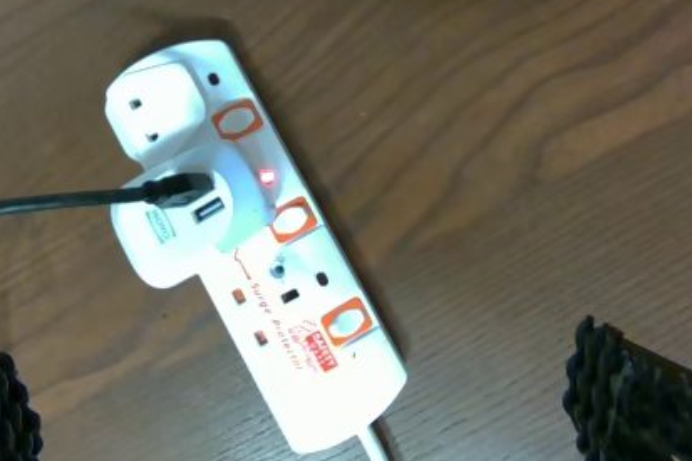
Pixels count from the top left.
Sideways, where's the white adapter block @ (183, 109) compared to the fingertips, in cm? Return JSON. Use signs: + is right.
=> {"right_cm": -4.8}
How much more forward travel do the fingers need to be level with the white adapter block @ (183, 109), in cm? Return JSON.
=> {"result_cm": 18.1}
